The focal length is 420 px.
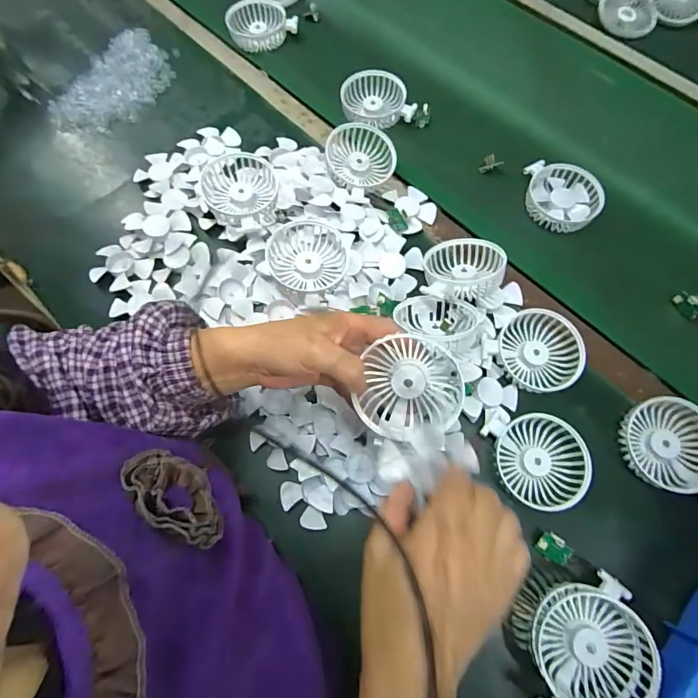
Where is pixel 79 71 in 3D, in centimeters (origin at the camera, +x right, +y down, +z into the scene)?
(-41.2, -42.9, 65.2)

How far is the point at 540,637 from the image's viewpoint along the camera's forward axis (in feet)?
1.20

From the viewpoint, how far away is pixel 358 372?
1.031 ft

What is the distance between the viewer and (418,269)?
1.648ft

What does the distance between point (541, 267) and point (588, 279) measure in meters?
0.06

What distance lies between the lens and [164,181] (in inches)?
21.93

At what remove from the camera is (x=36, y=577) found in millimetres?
190

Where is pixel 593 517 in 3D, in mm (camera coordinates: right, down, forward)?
(246, 167, 419)

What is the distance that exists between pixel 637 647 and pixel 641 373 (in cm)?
26.5

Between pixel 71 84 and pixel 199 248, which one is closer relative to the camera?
pixel 199 248

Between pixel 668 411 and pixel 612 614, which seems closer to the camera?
pixel 612 614

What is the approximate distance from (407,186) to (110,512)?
479mm

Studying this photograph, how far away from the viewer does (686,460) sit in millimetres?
421

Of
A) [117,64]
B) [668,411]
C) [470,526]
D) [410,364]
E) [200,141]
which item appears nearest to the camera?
[470,526]

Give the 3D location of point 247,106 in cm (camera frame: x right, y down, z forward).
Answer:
(-14.7, -35.6, 61.2)

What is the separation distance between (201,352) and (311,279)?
17.7 cm

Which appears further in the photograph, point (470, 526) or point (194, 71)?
point (194, 71)

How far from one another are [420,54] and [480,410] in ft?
1.94

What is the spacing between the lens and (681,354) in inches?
19.45

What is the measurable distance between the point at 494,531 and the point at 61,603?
222 millimetres

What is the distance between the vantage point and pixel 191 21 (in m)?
0.69

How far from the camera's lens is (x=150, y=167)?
0.58 meters

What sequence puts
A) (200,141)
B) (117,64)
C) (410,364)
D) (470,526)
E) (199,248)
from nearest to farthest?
(470,526) < (410,364) < (199,248) < (200,141) < (117,64)
